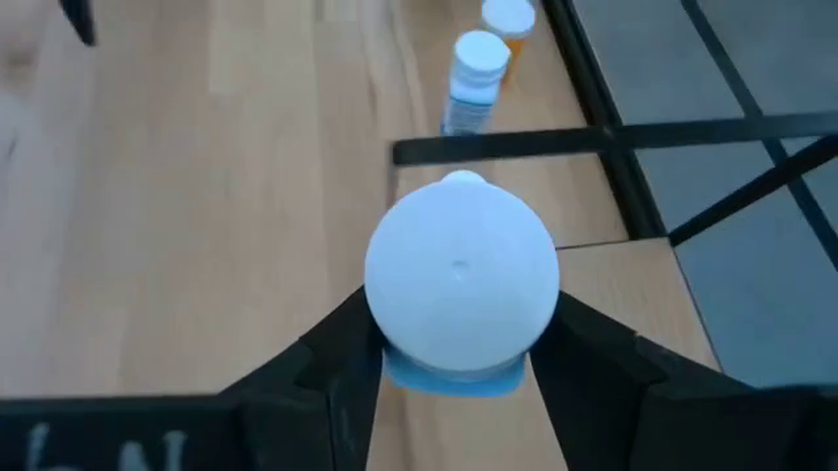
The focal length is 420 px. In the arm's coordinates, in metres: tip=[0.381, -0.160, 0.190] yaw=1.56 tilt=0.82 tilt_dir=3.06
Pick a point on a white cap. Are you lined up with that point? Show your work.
White cap: at (507, 24)
Where the gripper would land if it went straight down: (458, 305)
Offset right in the image ≈ 0.070 m
Offset up in the image ≈ 0.268 m
Image right, in the arm's axes = (cos(yaw), sin(yaw)) = (cos(1.56), sin(1.56)) = (0.011, 1.000)
Image up, in the arm's axes = (-sin(yaw), cos(yaw)) = (-1.000, 0.011)
Move = offset right × image right + offset up × image up = 0.070 × (0.011, 1.000) + 0.268 × (-1.000, 0.011) = (-0.267, 0.073) m
Target = tip + move = (0.381, -0.160) + (-0.267, 0.073) = (0.114, -0.087) m
Distance to move = √((-0.267)² + 0.073²) = 0.277 m
Lined up (within 0.02 m)? 0.277 ≥ 0.02, so no
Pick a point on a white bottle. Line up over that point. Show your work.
White bottle: at (481, 51)
Where the gripper would land if it went straight down: (458, 305)
Offset right in the image ≈ 0.043 m
Offset up in the image ≈ 0.218 m
Image right, in the arm's axes = (cos(yaw), sin(yaw)) = (cos(1.56), sin(1.56)) = (0.011, 1.000)
Image up, in the arm's axes = (-sin(yaw), cos(yaw)) = (-1.000, 0.011)
Move = offset right × image right + offset up × image up = 0.043 × (0.011, 1.000) + 0.218 × (-1.000, 0.011) = (-0.218, 0.045) m
Target = tip + move = (0.381, -0.160) + (-0.218, 0.045) = (0.163, -0.115) m
Distance to move = √((-0.218)² + 0.045²) = 0.223 m
Lined up before moving (within 0.02 m)? 0.223 ≥ 0.02, so no
